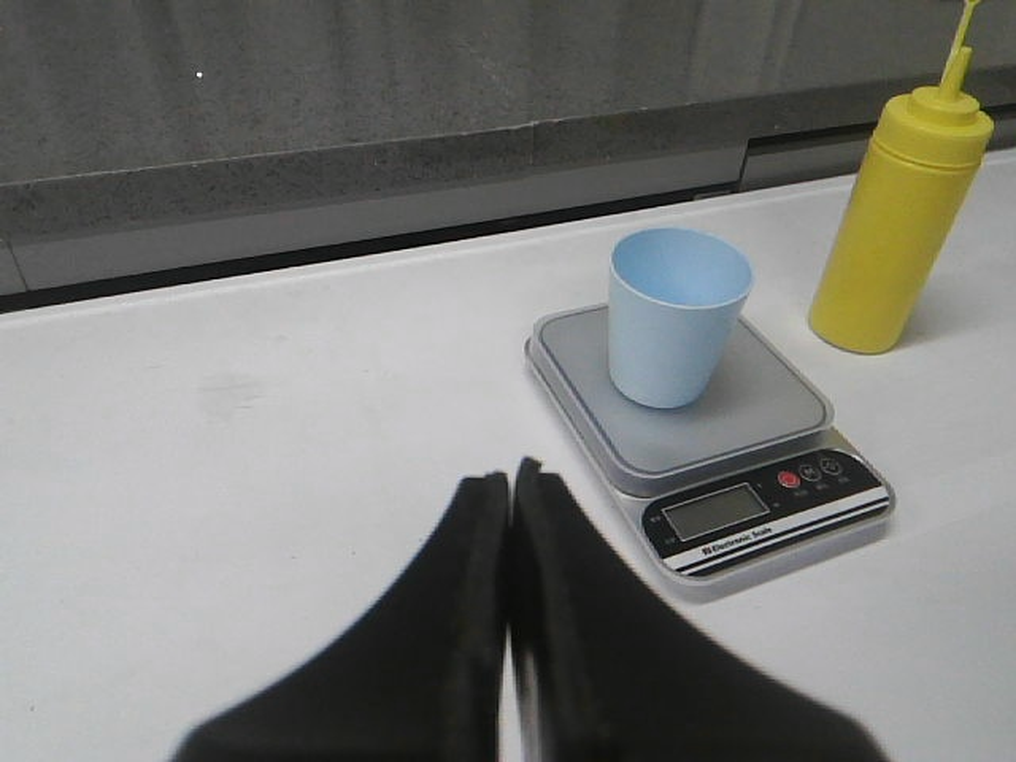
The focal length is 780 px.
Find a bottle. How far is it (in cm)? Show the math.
Position in the image: (929, 138)
Edge pixels: (840, 346), (970, 48)
Size in pixels = √((970 - 840)² + (346 - 48)²) = 325 px
Physical size ≈ 20.0 cm
Depth = focal length × physical size / size in pixels = 780 × 20.0 / 325 = 48.0 cm
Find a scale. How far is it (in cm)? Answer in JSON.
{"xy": [738, 484], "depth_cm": 42.5}
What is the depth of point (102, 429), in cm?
46.5
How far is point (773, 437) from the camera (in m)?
0.435
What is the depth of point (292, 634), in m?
0.370
